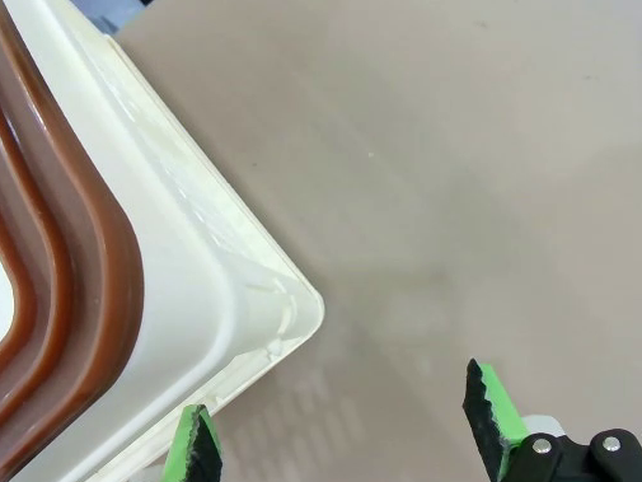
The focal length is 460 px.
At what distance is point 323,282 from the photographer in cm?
25.0

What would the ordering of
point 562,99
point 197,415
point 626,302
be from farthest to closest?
point 562,99
point 626,302
point 197,415

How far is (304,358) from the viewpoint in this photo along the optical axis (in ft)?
0.80

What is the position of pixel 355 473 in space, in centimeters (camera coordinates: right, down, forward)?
(1.9, 12.7, 22.9)

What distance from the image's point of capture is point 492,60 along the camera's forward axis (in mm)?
260

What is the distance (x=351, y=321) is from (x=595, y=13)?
0.896 feet

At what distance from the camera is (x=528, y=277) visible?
23.6 centimetres

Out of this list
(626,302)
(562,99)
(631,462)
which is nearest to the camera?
(631,462)

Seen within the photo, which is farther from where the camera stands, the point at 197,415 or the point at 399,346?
the point at 399,346

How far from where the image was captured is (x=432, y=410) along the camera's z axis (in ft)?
0.76

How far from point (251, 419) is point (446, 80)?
0.752 feet

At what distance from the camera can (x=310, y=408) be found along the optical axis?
239mm

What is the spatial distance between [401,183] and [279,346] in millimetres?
111

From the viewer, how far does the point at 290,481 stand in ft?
0.77

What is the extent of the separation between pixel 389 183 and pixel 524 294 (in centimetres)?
9.7

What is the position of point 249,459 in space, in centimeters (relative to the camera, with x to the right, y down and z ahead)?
(-4.1, 12.4, 23.8)

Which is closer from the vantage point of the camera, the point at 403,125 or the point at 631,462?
the point at 631,462

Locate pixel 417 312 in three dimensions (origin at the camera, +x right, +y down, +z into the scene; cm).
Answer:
(5.2, 3.8, 24.1)

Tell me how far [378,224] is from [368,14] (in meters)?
0.14

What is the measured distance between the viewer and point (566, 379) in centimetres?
22.3

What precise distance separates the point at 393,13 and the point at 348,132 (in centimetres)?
9.2

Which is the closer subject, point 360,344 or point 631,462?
point 631,462

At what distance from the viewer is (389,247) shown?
248 millimetres
